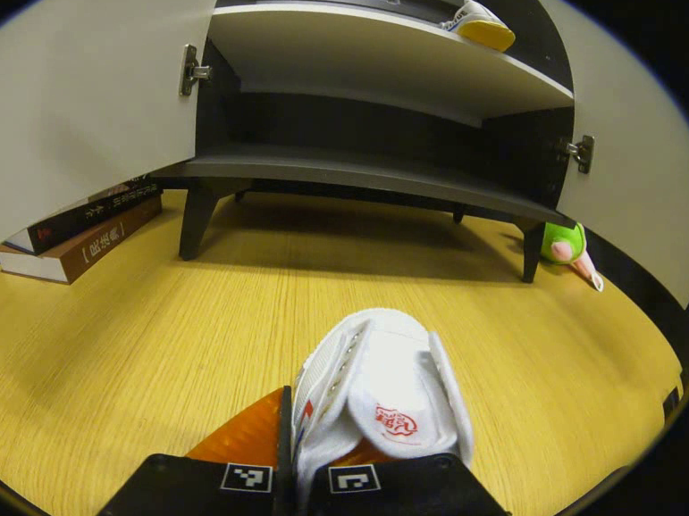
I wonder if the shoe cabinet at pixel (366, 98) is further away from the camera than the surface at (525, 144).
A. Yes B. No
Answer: A
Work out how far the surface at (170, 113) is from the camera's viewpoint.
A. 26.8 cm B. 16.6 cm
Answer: B
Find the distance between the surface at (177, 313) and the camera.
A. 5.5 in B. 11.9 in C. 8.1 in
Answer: C
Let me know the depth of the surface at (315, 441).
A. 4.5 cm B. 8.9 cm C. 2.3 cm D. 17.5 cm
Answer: B
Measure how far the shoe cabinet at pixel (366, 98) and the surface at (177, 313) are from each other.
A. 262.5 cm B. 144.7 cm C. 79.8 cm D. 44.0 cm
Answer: D
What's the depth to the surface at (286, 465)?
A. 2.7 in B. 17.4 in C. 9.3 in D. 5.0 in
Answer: A
